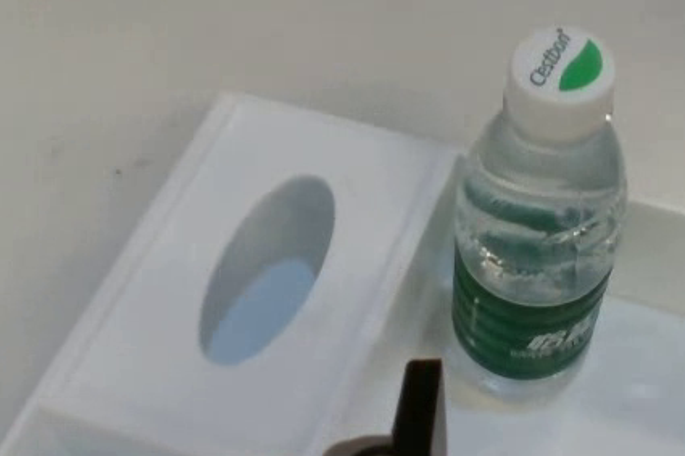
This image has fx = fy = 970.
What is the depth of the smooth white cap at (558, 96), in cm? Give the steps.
True size: about 3.5 cm
Endpoints: (554, 142), (566, 26)
Apparent size = sqrt((566 - 554)^2 + (142 - 26)^2) = 117 px
Depth = focal length * true size / apparent size = 970 * 3.5 / 117 = 29.0 cm
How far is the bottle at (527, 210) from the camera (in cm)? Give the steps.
True size: about 5.7 cm
Endpoints: (456, 196), (619, 228)
Apparent size = sqrt((619 - 456)^2 + (228 - 196)^2) = 166 px
Depth = focal length * true size / apparent size = 970 * 5.7 / 166 = 33.3 cm
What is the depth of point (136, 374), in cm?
35.0
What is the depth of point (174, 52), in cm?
54.5
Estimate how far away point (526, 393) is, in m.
0.408
